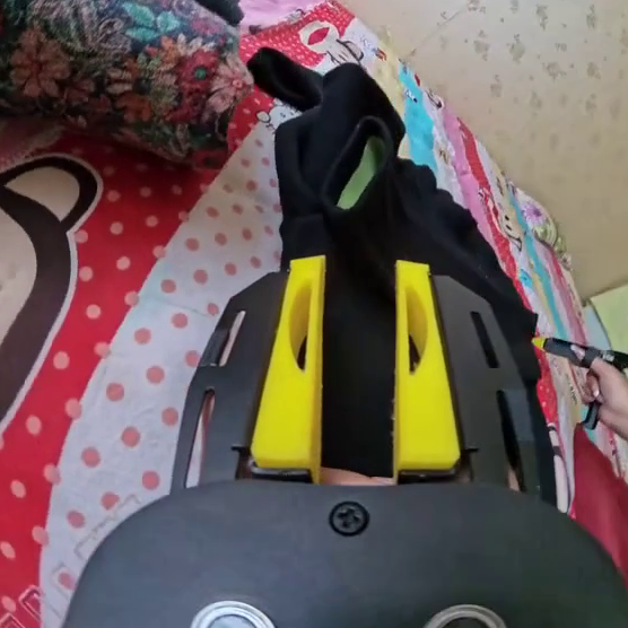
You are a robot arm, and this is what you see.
The point at [130, 164] is how far from the camera in inches? Tell me briefly.
Answer:
The depth of the point at [130, 164] is 6.8 in.
Could you figure out which of the point at [296, 230] and the point at [203, 237] is farther away? Answer in a sentence.
Answer:
Between the point at [203, 237] and the point at [296, 230], the one that lies farther from the camera is the point at [296, 230].
Next: the point at [462, 67] or the point at [390, 88], which is closer to the camera? Answer in a sentence.
Answer:
Between the point at [390, 88] and the point at [462, 67], the nearer to the camera turns out to be the point at [390, 88].
Less than 80 in from the camera: is that where the point at [568, 139] is? (yes/no)
Answer:
Yes.
Estimate the true distance between the point at [296, 230] and the point at [390, 88]. I need it in inches. Answer in a sentence.
Answer:
The vector from the point at [296, 230] to the point at [390, 88] has a length of 25.6 in.
